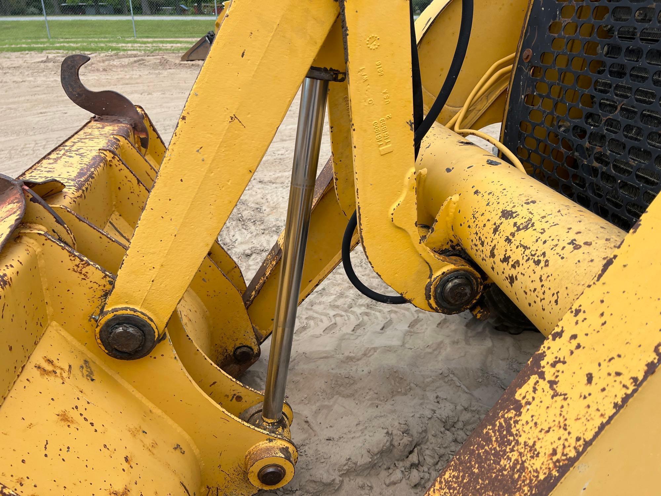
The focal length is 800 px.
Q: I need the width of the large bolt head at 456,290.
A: 0.08 metres
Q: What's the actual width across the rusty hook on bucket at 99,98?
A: 0.07 metres
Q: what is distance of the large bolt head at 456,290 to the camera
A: 1.38 metres
